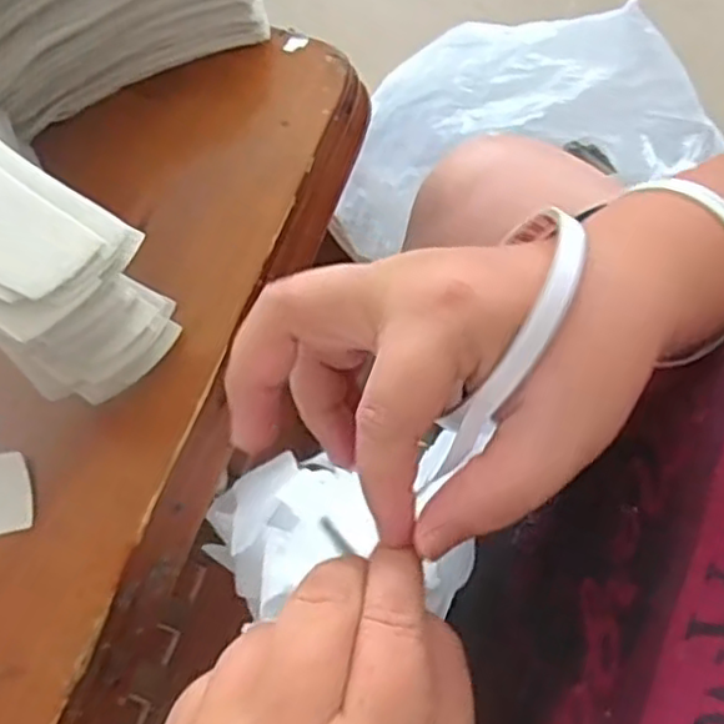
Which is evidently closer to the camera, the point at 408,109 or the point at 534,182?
the point at 534,182

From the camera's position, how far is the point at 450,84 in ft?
2.377

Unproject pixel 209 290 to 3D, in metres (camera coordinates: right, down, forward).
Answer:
(-0.087, -0.042, 0.454)

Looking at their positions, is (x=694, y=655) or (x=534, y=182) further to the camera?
(x=534, y=182)

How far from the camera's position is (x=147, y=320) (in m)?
0.394

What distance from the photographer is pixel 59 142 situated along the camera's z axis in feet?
1.612

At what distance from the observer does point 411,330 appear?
0.224 m

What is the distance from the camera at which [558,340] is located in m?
0.224

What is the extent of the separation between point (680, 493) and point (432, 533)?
3.01 inches

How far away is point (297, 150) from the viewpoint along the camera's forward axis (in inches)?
19.07

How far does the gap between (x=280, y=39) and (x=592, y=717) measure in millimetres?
440

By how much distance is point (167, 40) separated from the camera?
49.1cm

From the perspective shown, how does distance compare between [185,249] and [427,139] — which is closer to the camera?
[185,249]

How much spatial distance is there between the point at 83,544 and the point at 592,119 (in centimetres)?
51.3

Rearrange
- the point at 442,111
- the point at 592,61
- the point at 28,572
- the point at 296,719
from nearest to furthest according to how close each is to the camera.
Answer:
the point at 296,719
the point at 28,572
the point at 592,61
the point at 442,111

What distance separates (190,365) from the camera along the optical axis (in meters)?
0.441

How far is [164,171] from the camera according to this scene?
1.577ft

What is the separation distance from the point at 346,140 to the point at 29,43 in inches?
7.70

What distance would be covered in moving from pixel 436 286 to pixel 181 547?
0.893 ft

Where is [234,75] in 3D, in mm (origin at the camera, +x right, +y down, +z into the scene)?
(-83, -186, 505)

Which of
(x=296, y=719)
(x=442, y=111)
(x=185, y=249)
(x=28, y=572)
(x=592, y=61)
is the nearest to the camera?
(x=296, y=719)

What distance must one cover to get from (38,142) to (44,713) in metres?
0.322

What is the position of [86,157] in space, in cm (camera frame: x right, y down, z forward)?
(-16.8, -12.6, 48.6)
